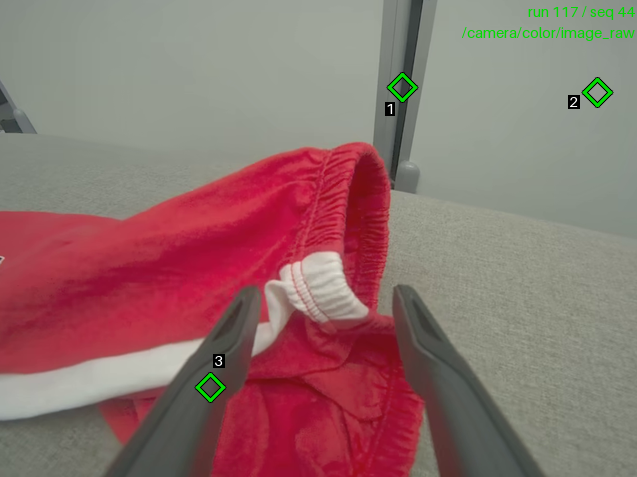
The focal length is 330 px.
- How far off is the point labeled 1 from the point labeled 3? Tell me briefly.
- About 55.8 cm apart.
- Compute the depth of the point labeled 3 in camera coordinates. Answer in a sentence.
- I'd say 6.9 cm.
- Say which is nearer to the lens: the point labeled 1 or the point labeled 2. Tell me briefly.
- The point labeled 2, I think.
